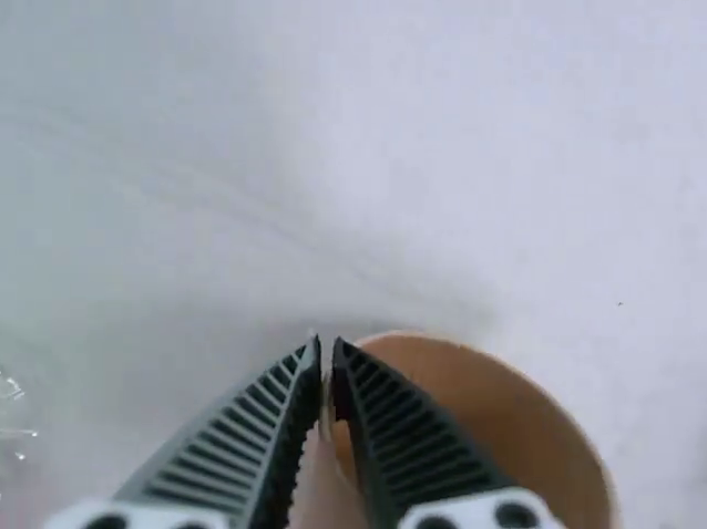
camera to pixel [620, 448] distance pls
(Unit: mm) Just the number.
168

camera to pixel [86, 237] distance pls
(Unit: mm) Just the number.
153

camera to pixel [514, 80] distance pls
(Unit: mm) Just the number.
136

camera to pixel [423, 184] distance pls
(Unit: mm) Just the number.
145

